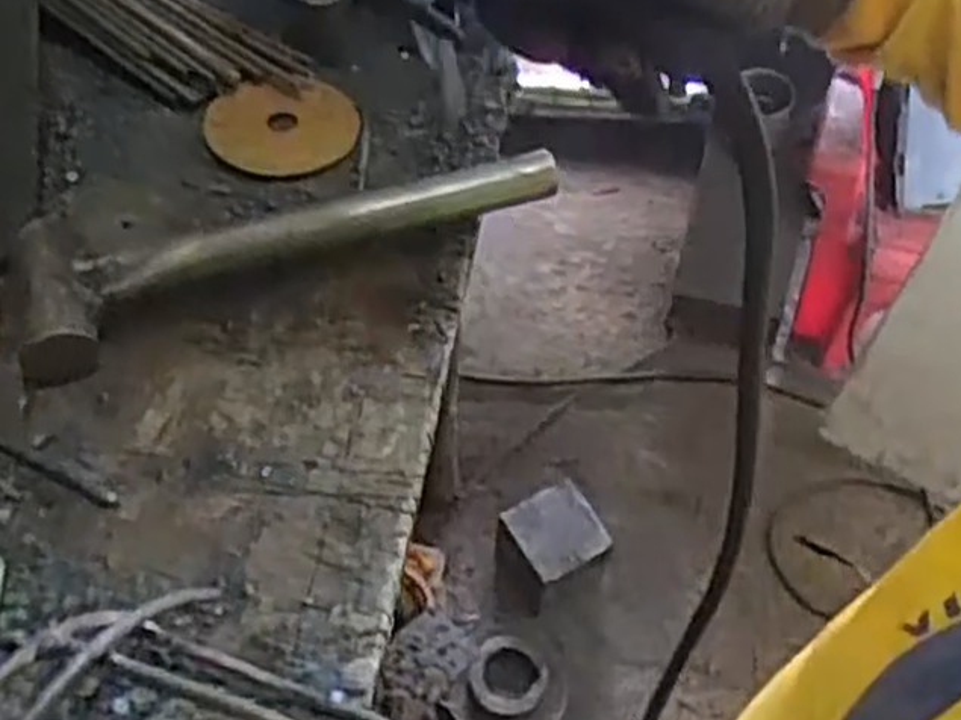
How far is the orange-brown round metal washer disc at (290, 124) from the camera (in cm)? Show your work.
Opposite edges: (200, 132), (361, 128)
Real size across the line of sight ≈ 8.2 cm
Size in pixels = sqrt((361 - 200)^2 + (132 - 128)^2) = 161 px
Focal length ≈ 1120 px
Distance = focal length * real size / size in pixels = 1120 * 8.2 / 161 = 57.0 cm
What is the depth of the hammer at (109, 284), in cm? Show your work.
Opposite edges: (16, 356), (546, 152)
Real size across the line of sight ≈ 26.1 cm
Size in pixels = sqrt((546 - 16)^2 + (356 - 152)^2) = 568 px
Distance = focal length * real size / size in pixels = 1120 * 26.1 / 568 = 51.5 cm
